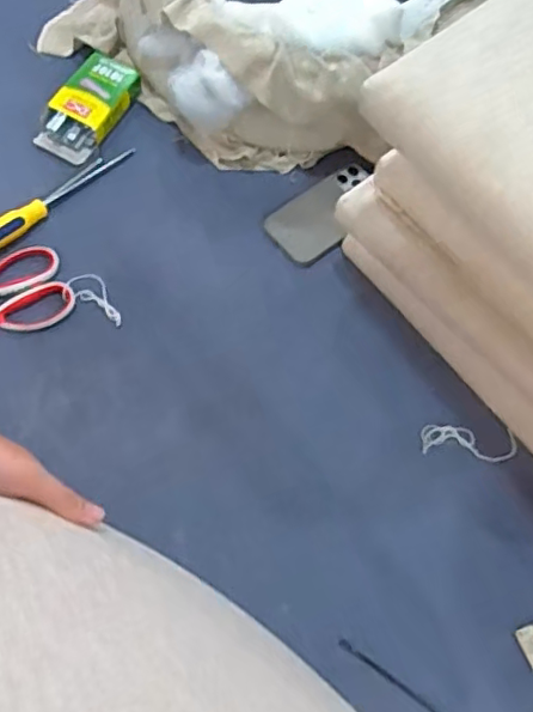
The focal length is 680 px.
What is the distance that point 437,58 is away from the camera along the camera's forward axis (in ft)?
1.779

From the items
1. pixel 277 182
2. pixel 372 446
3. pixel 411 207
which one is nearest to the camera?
pixel 411 207

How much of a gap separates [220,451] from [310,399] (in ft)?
0.368

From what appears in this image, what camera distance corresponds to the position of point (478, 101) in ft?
1.715

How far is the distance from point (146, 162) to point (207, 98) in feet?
0.389

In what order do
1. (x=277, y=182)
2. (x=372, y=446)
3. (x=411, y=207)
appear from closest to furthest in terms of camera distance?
(x=411, y=207) < (x=372, y=446) < (x=277, y=182)

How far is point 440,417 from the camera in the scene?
77.5cm

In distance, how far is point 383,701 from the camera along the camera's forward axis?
26.52 inches

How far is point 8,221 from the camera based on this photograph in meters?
0.761

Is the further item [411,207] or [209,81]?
[209,81]

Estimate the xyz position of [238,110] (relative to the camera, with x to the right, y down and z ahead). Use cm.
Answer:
(-3.4, -30.5, 80.5)

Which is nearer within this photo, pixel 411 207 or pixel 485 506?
pixel 411 207

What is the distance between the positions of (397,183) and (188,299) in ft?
0.865

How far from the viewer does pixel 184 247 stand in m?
0.796

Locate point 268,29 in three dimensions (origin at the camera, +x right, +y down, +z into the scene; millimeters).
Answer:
(3, -379, 741)

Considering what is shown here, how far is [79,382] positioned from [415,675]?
427 millimetres

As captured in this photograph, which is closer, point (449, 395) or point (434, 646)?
point (434, 646)

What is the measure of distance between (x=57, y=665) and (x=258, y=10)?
0.683m

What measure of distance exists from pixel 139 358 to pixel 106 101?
0.338 meters

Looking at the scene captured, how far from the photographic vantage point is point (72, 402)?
2.405ft

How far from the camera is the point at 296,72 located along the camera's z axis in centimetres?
75.3

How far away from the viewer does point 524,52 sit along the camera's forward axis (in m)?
0.533

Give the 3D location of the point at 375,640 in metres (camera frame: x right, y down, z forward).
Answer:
(0.098, 0.256, 0.689)
